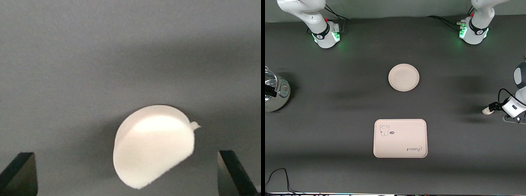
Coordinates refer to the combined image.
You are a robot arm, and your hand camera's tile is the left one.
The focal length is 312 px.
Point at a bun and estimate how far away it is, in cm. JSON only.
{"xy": [153, 144], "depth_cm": 23.3}
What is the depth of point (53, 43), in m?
0.24
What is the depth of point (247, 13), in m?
0.23
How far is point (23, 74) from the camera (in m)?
0.24
